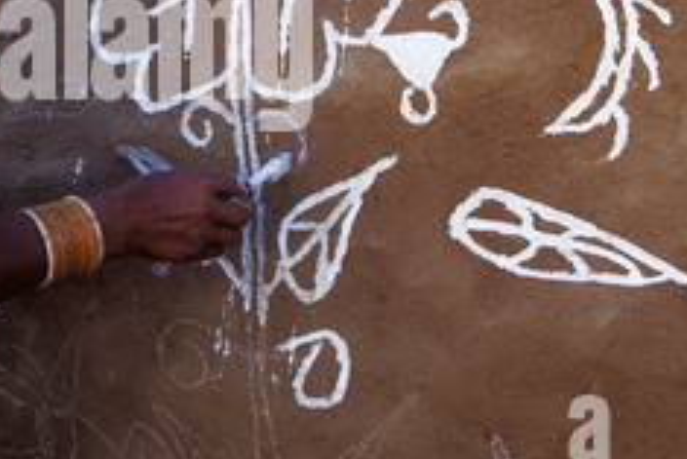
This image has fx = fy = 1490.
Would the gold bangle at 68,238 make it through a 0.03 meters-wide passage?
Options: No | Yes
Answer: No
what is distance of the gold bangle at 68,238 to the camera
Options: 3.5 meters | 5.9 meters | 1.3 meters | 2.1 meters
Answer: 1.3 meters
